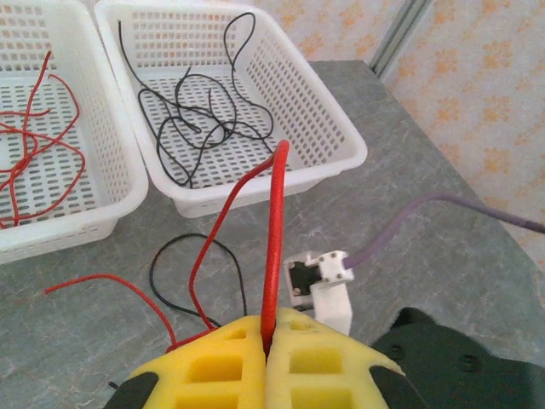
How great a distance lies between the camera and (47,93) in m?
0.454

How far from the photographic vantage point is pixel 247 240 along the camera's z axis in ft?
1.379

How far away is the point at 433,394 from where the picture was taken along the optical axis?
4.87 inches

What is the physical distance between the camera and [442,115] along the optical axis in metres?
0.697

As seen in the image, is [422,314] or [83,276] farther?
[83,276]

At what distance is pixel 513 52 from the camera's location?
1.848 feet

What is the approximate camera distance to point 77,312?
1.062ft

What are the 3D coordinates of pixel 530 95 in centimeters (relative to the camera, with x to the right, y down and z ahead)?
(43.9, -18.3, 55.6)

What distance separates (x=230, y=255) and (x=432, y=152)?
459 millimetres

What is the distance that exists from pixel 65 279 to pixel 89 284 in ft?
0.077

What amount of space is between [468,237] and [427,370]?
48.2 centimetres

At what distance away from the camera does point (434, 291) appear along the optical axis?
0.456 metres

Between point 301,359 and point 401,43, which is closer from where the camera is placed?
point 301,359

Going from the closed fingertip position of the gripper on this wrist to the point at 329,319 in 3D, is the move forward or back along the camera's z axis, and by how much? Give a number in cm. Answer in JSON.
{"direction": "forward", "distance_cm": 13.0}

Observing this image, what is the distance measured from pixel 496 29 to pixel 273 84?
0.407 metres

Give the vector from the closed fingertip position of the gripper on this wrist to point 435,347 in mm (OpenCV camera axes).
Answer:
(67, 23, 42)

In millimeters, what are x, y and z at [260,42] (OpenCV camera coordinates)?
(-13, -267, 545)

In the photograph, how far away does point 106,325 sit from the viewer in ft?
1.064

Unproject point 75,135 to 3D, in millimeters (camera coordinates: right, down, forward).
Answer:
(-248, -89, 427)

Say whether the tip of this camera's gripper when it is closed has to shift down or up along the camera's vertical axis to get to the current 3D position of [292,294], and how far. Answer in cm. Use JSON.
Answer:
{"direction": "down", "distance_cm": 2.8}

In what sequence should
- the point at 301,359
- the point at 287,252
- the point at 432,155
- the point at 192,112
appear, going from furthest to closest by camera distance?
the point at 432,155 → the point at 192,112 → the point at 287,252 → the point at 301,359

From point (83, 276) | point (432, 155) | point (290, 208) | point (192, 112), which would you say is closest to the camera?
point (83, 276)

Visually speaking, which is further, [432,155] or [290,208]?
[432,155]

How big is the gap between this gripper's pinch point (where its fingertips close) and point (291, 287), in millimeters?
144

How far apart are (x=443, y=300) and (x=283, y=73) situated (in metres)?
0.401

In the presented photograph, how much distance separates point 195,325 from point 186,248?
9.0 centimetres

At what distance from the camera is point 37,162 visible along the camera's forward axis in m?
0.391
